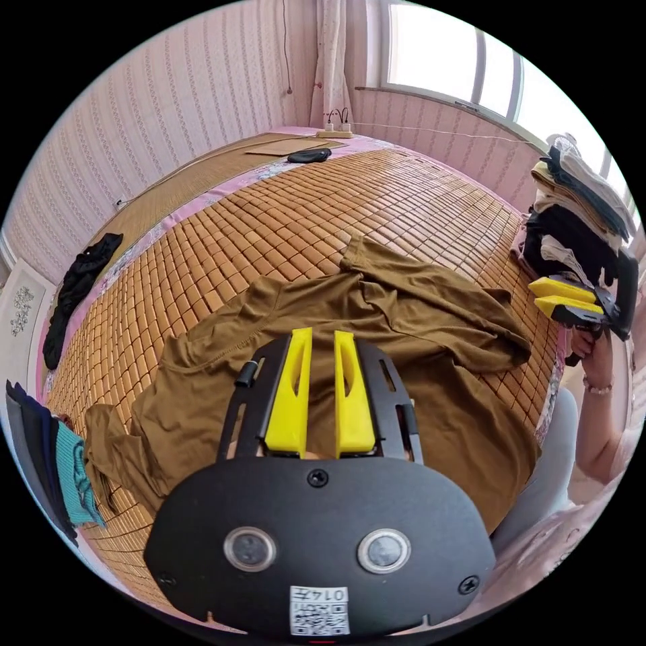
From the spot at 455,319, how far is the spot at 285,218? (in centimeters) Just the number.
33.8
From the spot at 383,346, how far is the spot at 270,221? (in centimeters) Just the number.
30.6
From the spot at 269,267, how far is the spot at 338,248? (in centimeters) Just the number.
11.1
Looking at this photo, what's the depth of the spot at 455,319? (in centimeters) Just the number.
21.9
Is the separation between the spot at 270,221 and the camera under 20 cm?
No
How far from the camera would you say the spot at 269,267 is? (in centimeters) Just the number.
26.7
